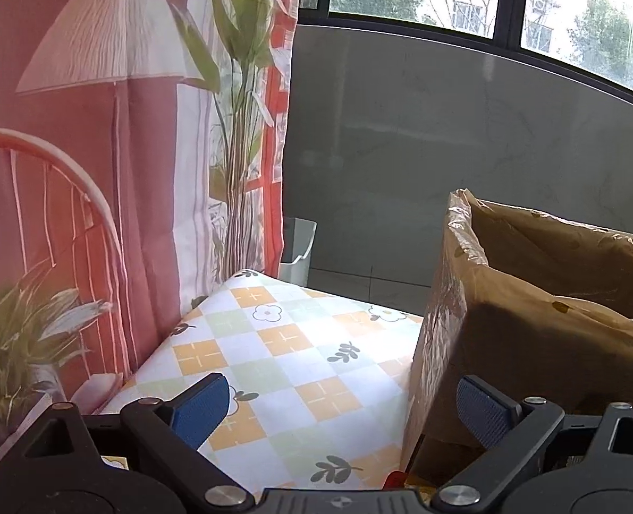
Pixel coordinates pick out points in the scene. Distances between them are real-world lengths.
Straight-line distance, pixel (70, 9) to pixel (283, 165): 1.303 meters.
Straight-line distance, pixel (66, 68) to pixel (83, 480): 0.321 meters.
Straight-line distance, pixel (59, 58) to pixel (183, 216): 0.297 meters.
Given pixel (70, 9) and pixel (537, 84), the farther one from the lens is pixel (537, 84).
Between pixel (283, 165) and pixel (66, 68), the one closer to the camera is pixel (66, 68).
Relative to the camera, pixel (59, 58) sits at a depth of 0.240 meters.
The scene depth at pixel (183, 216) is 0.515 meters.
